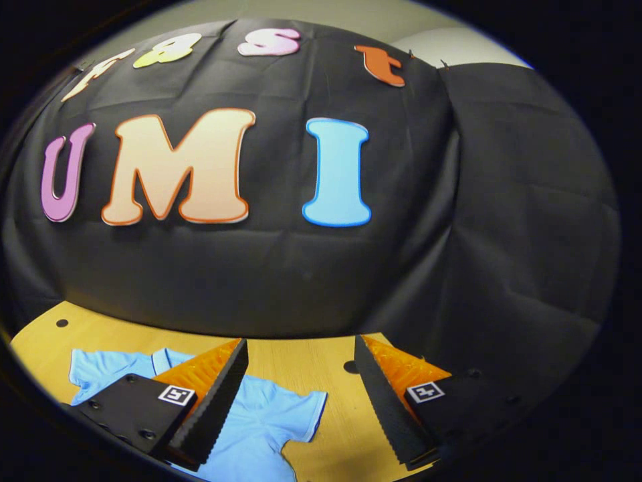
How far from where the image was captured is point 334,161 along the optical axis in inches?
18.33

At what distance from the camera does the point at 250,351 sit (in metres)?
0.421

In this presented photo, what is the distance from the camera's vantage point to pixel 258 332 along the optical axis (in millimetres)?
483

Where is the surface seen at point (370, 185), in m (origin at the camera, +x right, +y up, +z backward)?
(0.125, 0.156, -0.503)

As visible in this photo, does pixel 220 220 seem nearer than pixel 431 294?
Yes

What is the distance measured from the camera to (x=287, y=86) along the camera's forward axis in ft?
1.342

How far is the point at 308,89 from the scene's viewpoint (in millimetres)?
427

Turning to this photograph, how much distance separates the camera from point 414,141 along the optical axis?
54.0 cm

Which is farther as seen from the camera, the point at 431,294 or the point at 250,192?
the point at 431,294

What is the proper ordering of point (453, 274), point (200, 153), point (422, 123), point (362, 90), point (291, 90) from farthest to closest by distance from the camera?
point (453, 274) → point (422, 123) → point (362, 90) → point (291, 90) → point (200, 153)

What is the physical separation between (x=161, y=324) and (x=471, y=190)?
1058 millimetres

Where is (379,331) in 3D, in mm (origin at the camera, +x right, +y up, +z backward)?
(197, -329, -622)

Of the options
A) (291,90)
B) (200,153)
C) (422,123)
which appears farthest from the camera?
(422,123)

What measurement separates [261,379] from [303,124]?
2.107 feet

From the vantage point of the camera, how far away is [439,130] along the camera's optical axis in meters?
0.573

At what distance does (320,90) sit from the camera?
437mm

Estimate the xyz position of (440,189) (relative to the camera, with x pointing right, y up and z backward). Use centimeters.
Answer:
(39.5, 19.1, -60.5)

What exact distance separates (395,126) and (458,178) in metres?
0.320

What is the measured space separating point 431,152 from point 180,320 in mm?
906

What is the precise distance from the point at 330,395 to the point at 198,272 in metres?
0.405

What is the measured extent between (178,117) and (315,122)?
1.075ft

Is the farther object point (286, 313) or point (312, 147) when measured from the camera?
point (286, 313)

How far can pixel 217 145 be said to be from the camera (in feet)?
1.225
